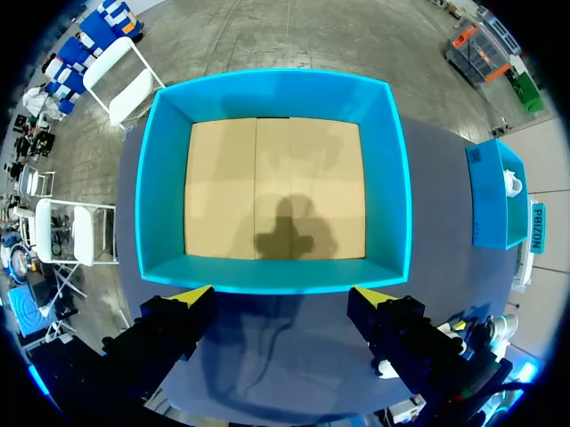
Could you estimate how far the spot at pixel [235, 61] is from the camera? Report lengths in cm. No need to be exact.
~127 cm
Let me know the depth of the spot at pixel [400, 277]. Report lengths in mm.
~205 mm
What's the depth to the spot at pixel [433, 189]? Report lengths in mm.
~346 mm
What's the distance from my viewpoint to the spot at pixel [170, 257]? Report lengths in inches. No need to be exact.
~11 in
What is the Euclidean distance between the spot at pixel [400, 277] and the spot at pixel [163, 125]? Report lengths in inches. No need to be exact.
~17 in
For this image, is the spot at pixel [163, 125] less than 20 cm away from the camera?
no
